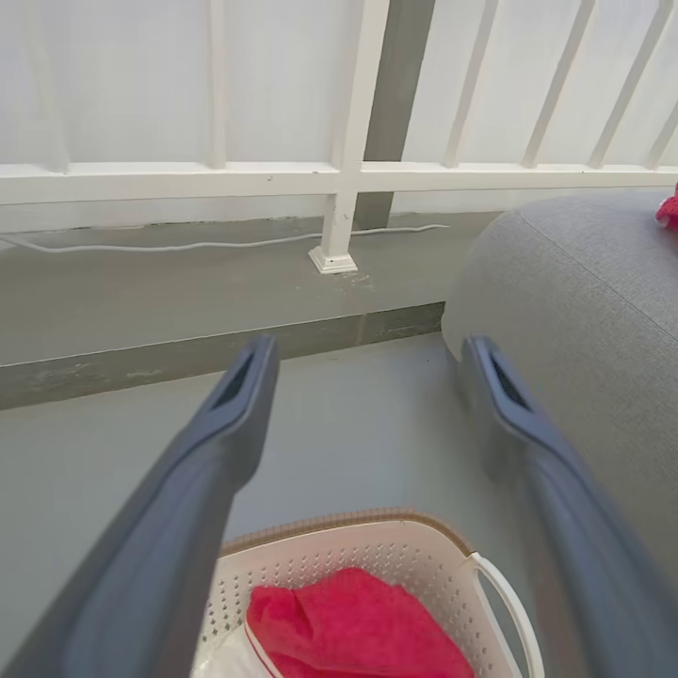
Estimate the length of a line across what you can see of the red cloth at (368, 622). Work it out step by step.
True span ≈ 17.0 cm
Opposite edges: (247, 622), (436, 622)
Apparent span = 436 - 247 = 189 px
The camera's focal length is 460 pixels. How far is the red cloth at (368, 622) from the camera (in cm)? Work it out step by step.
Distance = focal length * true span / apparent span = 460 * 17.0 / 189 = 41.4 cm
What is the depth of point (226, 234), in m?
0.883
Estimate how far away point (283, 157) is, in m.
0.942
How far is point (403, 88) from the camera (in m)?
0.884
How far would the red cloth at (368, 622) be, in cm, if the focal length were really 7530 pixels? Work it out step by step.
Distance = focal length * true span / apparent span = 7530 * 17.0 / 189 = 677.3 cm
